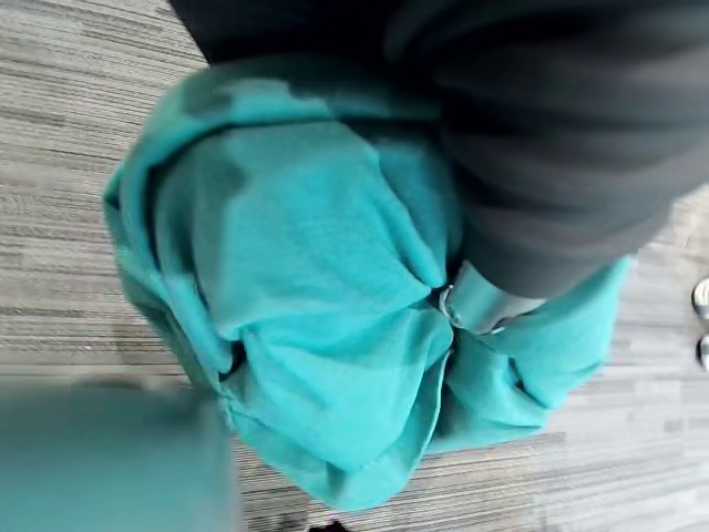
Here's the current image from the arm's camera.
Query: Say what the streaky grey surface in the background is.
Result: It looks like a floor with a streaked grey pattern.
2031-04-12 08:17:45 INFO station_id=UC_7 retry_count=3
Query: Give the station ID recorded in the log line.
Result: UC_7
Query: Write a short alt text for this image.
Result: Crumpled teal fabric above a grey streaked floor
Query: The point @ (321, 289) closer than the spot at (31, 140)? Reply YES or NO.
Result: YES
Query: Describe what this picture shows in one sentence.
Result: A bunched-up teal piece of fabric is seen from above against a grey streaked floor, with a dark grey ribbed shape over it at the upper right and a blurry teal shape at the lower left.
